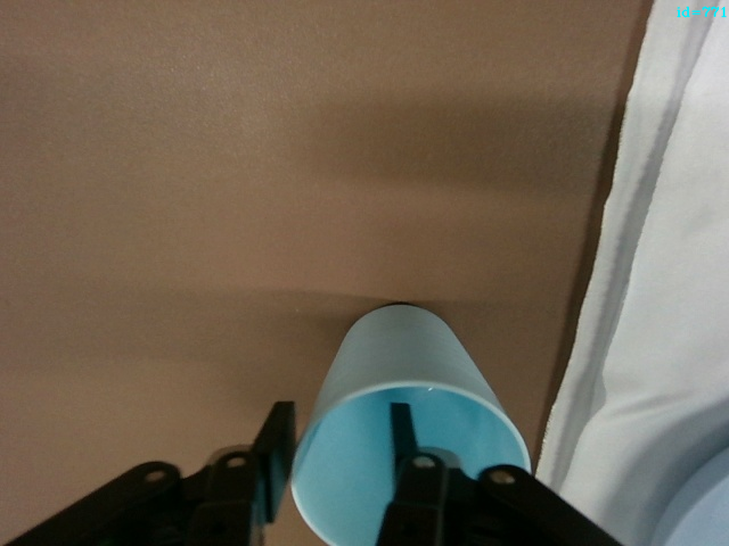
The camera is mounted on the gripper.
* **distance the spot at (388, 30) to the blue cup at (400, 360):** 127 millimetres
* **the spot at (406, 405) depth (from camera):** 157 millimetres
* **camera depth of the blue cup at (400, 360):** 144 millimetres
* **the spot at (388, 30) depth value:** 172 millimetres
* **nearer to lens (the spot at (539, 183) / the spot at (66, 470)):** The spot at (539, 183)
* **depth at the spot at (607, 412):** 224 millimetres
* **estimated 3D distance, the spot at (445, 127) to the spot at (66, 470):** 269 millimetres
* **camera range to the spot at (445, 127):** 183 millimetres
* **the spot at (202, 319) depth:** 213 millimetres
